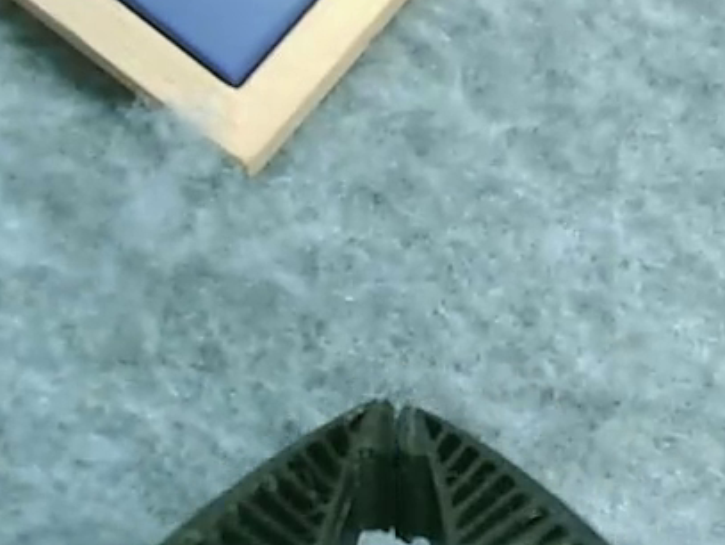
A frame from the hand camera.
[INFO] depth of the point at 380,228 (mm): 145
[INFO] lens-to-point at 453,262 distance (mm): 144
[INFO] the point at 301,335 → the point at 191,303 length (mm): 19
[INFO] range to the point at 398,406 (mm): 139
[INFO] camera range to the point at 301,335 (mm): 141
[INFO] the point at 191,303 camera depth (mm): 141
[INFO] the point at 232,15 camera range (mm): 143
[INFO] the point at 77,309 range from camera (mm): 140
